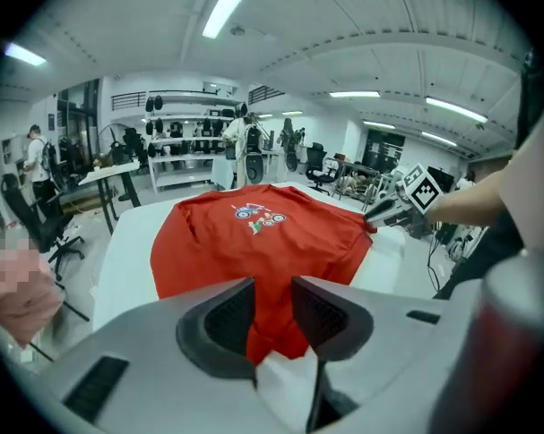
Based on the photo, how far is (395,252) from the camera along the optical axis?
297 mm

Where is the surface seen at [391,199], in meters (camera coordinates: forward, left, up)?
(0.281, -0.308, 0.041)

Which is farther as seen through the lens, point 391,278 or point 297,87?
point 297,87

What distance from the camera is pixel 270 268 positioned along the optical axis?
223 mm

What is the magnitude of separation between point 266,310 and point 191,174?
337.1 centimetres

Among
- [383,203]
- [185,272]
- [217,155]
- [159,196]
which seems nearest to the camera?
[185,272]

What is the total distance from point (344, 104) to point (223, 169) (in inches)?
189.21

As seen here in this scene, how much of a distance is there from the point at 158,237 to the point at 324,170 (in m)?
3.247

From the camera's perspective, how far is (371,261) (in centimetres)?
26.7

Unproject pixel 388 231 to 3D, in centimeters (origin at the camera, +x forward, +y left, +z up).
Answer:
(39.1, -41.0, -5.4)

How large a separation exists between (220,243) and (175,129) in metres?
4.686

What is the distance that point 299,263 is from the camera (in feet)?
0.782

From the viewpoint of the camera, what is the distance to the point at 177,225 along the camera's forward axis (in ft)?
0.845

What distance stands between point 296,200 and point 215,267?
34.8 centimetres

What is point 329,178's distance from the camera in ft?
8.848

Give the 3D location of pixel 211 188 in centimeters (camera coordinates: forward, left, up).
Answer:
(265.0, 127.4, 59.5)

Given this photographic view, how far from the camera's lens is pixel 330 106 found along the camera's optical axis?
12.867ft

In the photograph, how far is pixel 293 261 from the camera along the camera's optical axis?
9.52 inches

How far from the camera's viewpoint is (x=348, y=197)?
317.1 cm

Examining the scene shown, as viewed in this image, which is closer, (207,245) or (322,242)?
(207,245)

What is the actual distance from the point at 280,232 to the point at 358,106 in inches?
229.65

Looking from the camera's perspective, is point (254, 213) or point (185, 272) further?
point (254, 213)

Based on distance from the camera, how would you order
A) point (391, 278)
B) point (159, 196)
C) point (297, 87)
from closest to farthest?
point (391, 278)
point (159, 196)
point (297, 87)
